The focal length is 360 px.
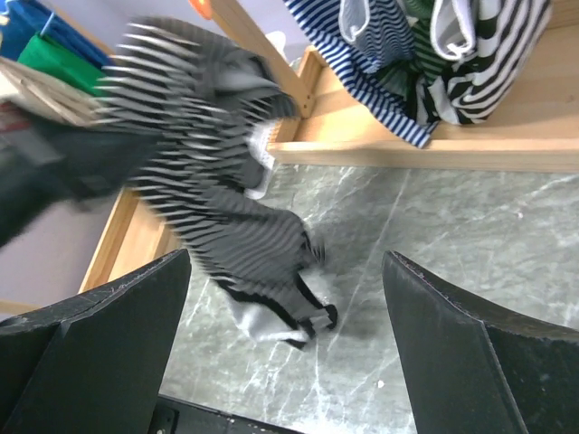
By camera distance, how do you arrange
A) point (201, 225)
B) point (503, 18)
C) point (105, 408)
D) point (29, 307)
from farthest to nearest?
point (29, 307)
point (201, 225)
point (503, 18)
point (105, 408)

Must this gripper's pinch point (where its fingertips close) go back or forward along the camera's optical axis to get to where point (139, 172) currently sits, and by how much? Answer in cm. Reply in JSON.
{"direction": "forward", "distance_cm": 15.2}

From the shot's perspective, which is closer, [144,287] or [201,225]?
[144,287]

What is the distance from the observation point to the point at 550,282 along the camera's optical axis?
14.90 inches

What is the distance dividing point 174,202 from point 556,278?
402 mm

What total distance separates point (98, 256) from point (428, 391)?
891mm

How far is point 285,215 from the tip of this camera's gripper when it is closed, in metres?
0.259

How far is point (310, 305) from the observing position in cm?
45.2

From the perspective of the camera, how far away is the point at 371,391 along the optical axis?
43.3cm

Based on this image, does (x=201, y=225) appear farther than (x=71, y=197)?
Yes

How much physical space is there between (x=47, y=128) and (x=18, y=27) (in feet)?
1.380

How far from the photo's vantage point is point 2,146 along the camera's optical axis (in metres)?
0.242

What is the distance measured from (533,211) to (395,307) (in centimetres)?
37.7

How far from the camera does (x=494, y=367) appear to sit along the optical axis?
64 millimetres

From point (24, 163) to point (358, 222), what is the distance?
40.9 centimetres

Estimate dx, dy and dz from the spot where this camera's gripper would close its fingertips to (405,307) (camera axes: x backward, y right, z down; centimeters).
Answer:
(3.1, 4.2, 1.2)

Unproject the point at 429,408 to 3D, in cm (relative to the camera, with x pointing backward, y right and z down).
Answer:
(-9.7, 3.7, 5.3)

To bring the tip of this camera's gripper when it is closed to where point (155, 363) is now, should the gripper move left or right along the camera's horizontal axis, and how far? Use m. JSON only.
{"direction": "left", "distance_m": 0.041}

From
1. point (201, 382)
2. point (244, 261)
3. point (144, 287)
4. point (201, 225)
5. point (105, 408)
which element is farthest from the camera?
point (201, 382)

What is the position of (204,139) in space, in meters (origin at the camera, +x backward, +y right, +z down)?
(-0.318, -0.082, -0.068)

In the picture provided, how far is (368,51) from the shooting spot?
1.345 feet

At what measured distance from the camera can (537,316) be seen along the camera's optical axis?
37.3cm

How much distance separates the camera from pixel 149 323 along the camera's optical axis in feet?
0.363

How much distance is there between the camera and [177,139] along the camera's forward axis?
1.003 ft

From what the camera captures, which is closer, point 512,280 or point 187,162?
point 187,162

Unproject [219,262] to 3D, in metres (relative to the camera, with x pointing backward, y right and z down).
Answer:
(-0.368, -0.080, 0.049)

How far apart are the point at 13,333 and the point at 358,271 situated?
1.534ft
